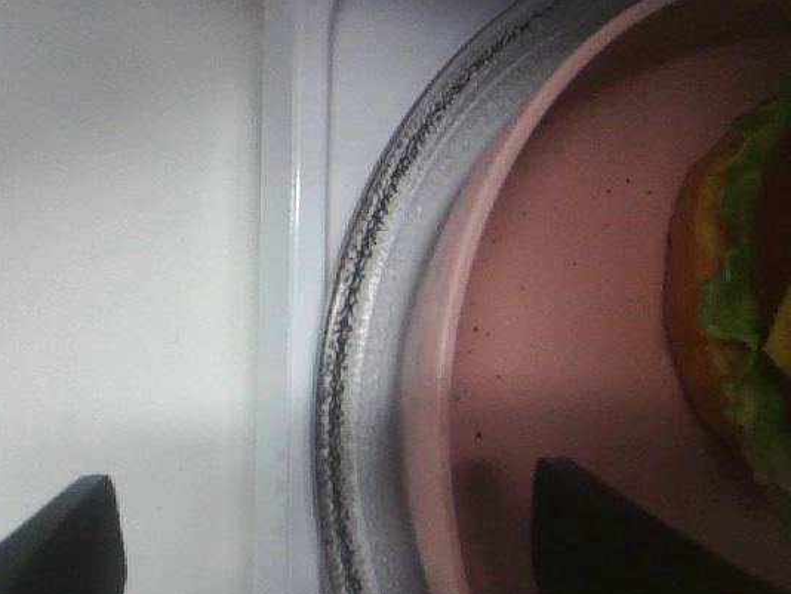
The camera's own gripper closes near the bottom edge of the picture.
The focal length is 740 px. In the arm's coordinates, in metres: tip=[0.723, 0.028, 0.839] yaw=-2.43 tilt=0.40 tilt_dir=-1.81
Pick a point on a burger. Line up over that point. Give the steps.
Burger: at (726, 307)
Going straight down, the gripper lands at: (215, 424)
Error right in the picture ≈ 0.113 m
Error up in the picture ≈ 0.036 m
Picture right, in the arm's axes = (cos(yaw), sin(yaw)) = (cos(-2.43), sin(-2.43)) = (-0.757, -0.653)
Picture up, in the arm's axes = (-sin(yaw), cos(yaw)) = (0.653, -0.757)
Move = error right × picture right + error up × picture up = 0.113 × (-0.757, -0.653) + 0.036 × (0.653, -0.757) = (-0.062, -0.101) m
Target = tip + move = (0.723, 0.028) + (-0.062, -0.101) = (0.661, -0.073) m
Distance to move = √((-0.062)² + (-0.101)²) = 0.119 m
Already lined up (within 0.02 m)? 0.119 ≥ 0.02, so no
